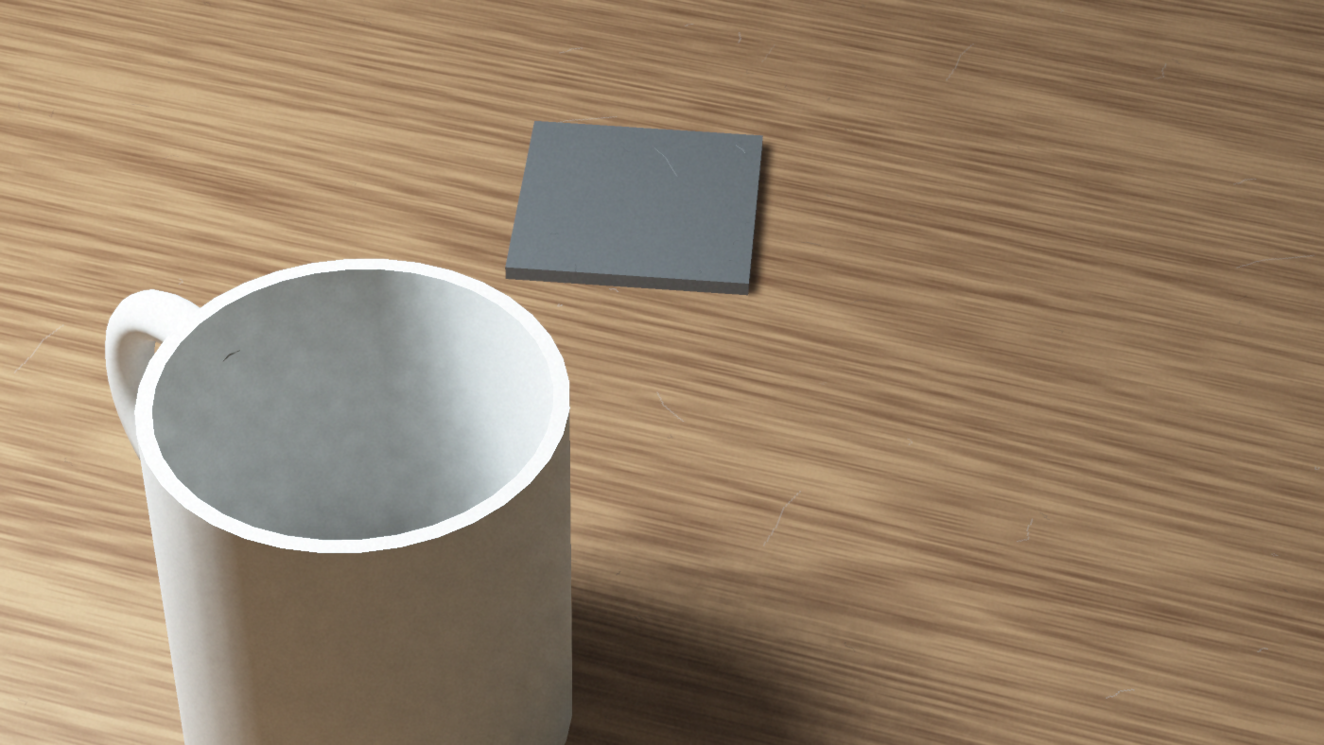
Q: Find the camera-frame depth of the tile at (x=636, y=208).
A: 666 mm
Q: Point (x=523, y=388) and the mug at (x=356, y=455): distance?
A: 50 mm
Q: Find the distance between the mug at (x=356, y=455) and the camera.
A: 556 mm
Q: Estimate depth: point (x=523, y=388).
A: 523 mm
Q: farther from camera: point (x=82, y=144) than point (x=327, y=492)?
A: yes
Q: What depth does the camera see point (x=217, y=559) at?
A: 477 mm
